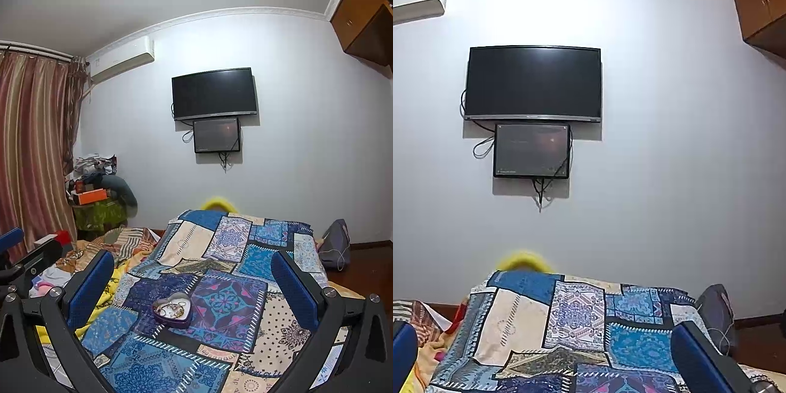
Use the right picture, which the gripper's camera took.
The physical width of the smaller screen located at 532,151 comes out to 40 centimetres.
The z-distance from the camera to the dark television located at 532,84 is 146 centimetres.
